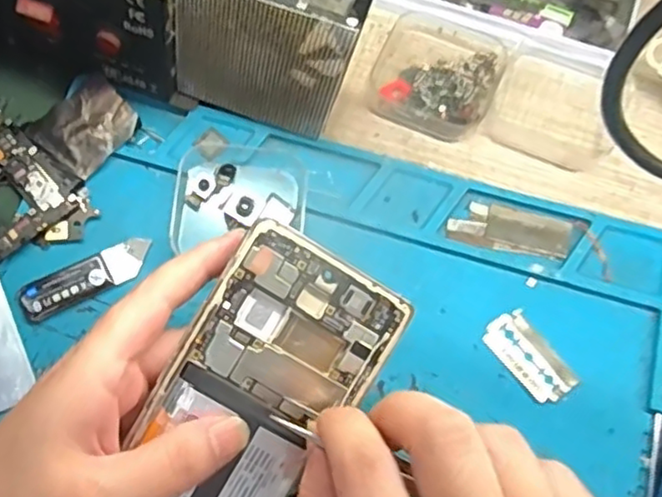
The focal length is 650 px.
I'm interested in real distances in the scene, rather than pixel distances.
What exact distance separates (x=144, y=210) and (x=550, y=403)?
21.0 centimetres

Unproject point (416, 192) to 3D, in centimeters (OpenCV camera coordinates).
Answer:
(3.9, -2.7, 34.5)

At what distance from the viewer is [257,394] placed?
24.9 centimetres

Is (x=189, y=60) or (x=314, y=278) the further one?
(x=189, y=60)

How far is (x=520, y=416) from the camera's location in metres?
0.312

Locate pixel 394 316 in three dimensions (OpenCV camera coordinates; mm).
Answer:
(23, 27, 267)

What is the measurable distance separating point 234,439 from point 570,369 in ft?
0.554

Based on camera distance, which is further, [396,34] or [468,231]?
[396,34]

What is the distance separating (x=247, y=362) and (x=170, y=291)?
4.1cm

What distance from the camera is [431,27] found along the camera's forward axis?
15.24 inches

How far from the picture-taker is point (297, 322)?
10.09 inches

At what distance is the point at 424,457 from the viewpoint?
0.202 m

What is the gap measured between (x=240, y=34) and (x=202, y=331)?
0.450 ft

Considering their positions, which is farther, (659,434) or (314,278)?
(659,434)

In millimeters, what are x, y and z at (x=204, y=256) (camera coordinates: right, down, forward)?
(-50, 3, 249)

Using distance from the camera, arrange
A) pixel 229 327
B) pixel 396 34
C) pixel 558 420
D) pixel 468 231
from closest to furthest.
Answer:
pixel 229 327, pixel 558 420, pixel 468 231, pixel 396 34

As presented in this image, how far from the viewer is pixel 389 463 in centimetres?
20.5

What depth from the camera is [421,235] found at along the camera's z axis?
33.9 cm

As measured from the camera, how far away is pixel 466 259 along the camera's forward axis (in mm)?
339

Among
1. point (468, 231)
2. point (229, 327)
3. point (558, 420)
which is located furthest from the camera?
point (468, 231)

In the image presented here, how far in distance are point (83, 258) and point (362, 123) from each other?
0.544 ft

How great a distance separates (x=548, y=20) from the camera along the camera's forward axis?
1.324 ft

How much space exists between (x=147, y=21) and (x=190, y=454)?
0.618ft
